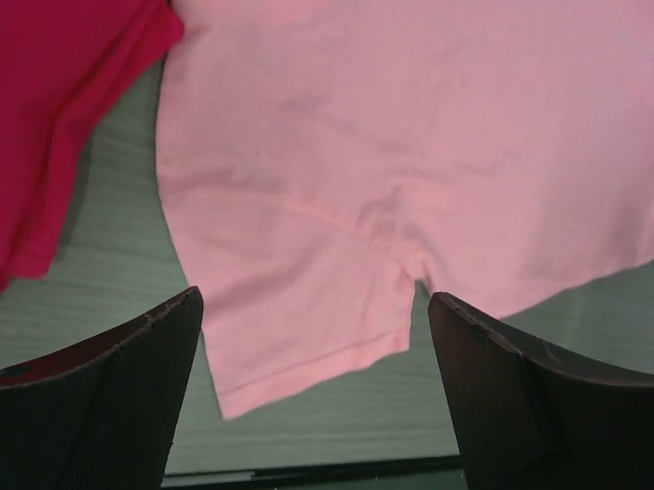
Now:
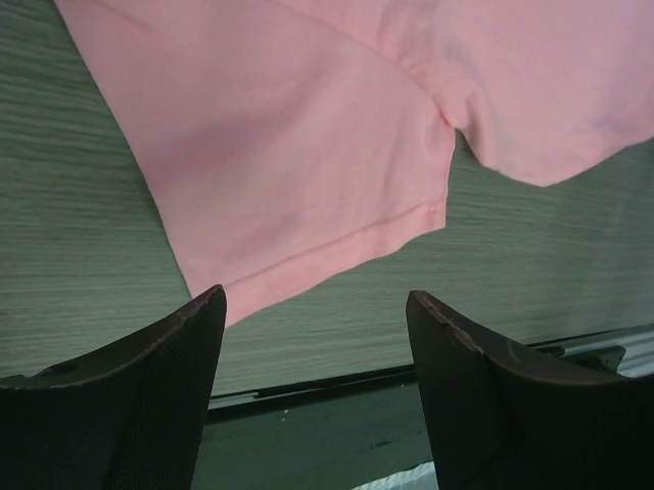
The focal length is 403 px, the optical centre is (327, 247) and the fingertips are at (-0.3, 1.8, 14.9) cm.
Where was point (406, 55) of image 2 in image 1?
[376, 236]
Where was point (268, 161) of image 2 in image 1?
[278, 303]
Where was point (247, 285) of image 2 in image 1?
[256, 386]
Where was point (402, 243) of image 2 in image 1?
[374, 360]
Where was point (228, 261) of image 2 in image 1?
[244, 368]
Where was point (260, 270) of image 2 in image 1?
[266, 375]
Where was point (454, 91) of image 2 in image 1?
[412, 257]
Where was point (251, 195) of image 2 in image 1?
[265, 324]
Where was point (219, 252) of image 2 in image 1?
[238, 362]
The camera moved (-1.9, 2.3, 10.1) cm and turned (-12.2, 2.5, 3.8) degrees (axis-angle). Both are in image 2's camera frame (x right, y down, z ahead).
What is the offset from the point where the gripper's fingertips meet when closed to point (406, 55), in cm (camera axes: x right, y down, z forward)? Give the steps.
Same point in image 1: (376, 236)
Lens distortion: small
Corrected for the turn = (376, 236) rotated by (12.2, -2.5, -3.8) degrees = (356, 146)
Disparity in y = 146 - 55 = 91 px
Pixels from centre = 146 - 247 = -101 px
Depth = (focal length * move down - pixels from centre * move ahead) / disparity = (403 * 2.3 - (-101) * 10.1) / 91 = (926.9 - (-1020.1)) / 91 = 1947 / 91 = 21.4 cm
Right of the camera = (x - centre x) * depth / focal length = (406 - 327) * 21.4 / 403 = 4.2 cm
Down from the camera = (y - centre y) * depth / focal length = (55 - 247) * 21.4 / 403 = -10.2 cm
From the fingertips = (right, down, depth) - fingertips = (4.2, -10.2, 21.4) - (-0.3, 1.8, 14.9) = (4.5, -12.0, 6.5) cm
Between the fingers? no
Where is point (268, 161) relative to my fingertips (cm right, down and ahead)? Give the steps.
Same point in image 1: (278, 303)
Lens distortion: small
Corrected for the turn = (278, 303) rotated by (12.2, -2.5, -3.8) degrees = (261, 221)
Disparity in y = 221 - 161 = 60 px
Pixels from centre = 221 - 247 = -26 px
Depth = (focal length * move down - pixels from centre * move ahead) / disparity = (403 * 2.3 - (-26) * 10.1) / 60 = (926.9 - (-262.6)) / 60 = 1189.5 / 60 = 19.8 cm
Right of the camera = (x - centre x) * depth / focal length = (268 - 327) * 19.8 / 403 = -2.9 cm
Down from the camera = (y - centre y) * depth / focal length = (161 - 247) * 19.8 / 403 = -4.2 cm
From the fingertips = (right, down, depth) - fingertips = (-2.9, -4.2, 19.8) - (-0.3, 1.8, 14.9) = (-2.6, -6.0, 4.9) cm
Between the fingers? no
